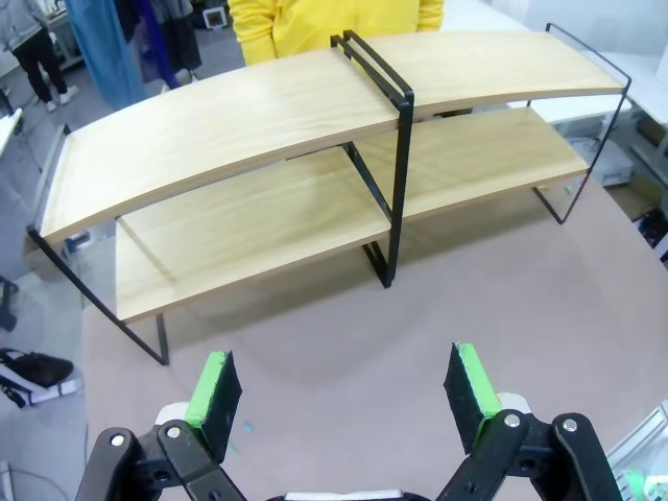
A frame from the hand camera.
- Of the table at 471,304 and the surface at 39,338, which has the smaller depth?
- The table at 471,304 is closer.
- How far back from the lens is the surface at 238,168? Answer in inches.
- Its depth is about 13.4 in.
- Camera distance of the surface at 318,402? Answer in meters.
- The depth is 0.537 m.
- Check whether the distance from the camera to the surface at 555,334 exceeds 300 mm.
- Yes
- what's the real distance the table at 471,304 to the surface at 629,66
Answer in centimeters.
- That's roughly 169.2 cm.
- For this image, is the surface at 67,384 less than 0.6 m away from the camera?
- No
